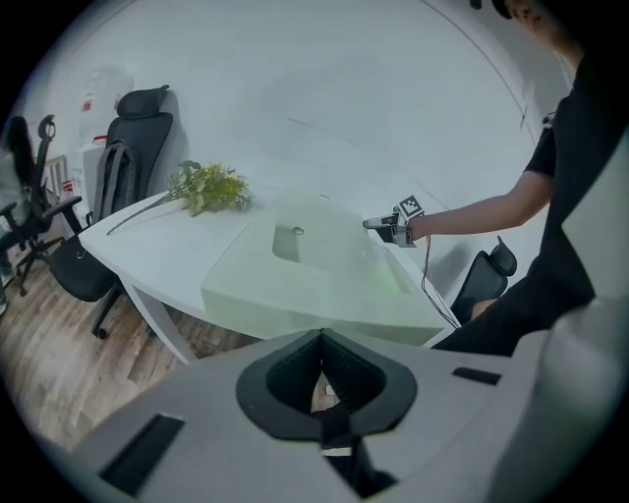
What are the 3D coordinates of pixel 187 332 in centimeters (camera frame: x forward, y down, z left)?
(69.3, 51.1, 81.9)

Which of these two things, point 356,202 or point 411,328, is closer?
point 411,328

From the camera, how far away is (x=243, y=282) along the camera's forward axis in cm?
13.4

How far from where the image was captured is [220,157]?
21.21 inches

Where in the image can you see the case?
(315,275)

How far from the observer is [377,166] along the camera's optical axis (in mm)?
577

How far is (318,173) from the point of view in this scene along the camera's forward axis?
0.600m

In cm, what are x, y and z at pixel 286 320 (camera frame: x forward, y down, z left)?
(13.4, 6.6, 2.9)

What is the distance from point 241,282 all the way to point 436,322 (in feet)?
0.885

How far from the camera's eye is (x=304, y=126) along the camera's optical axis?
49.3cm

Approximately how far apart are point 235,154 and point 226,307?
701mm

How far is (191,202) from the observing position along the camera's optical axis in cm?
26.7

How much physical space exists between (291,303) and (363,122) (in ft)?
2.341

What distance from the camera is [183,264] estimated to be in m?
0.168

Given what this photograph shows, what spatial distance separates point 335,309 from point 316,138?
0.653 metres

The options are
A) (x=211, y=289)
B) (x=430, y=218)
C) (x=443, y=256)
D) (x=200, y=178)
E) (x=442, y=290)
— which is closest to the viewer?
(x=211, y=289)

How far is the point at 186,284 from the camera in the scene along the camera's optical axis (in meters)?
0.150

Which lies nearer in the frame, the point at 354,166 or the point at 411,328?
the point at 411,328
